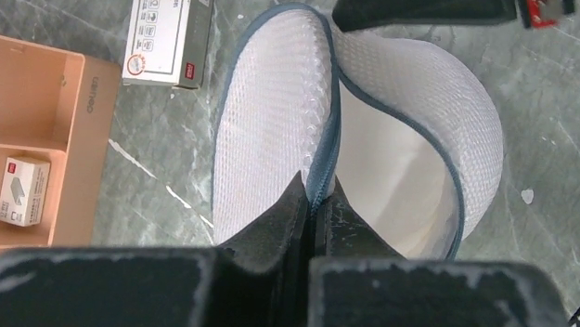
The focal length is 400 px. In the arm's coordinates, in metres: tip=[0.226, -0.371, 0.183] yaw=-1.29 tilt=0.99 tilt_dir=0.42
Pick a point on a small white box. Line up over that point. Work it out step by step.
Small white box: pixel (24, 183)
Where the gripper would land: (372, 174)
Error right in the image ≈ -0.288 m
Error up in the image ≈ -0.012 m
Image right, in the arm's axes = (cos(yaw), sin(yaw)) = (cos(-1.29), sin(-1.29)) = (0.277, -0.961)
Image up, in the arm's axes = (-sin(yaw), cos(yaw)) = (0.961, 0.277)
Move = error right × image right + error up × image up = -0.288 × (0.277, -0.961) + (-0.012) × (0.961, 0.277) = (-0.091, 0.273) m
New position = tip + move = (0.226, -0.371) + (-0.091, 0.273) = (0.135, -0.098) m
Length of the move = √((-0.091)² + 0.273²) = 0.288 m
Lined up before the move (within 0.02 m)? 0.288 ≥ 0.02, so no
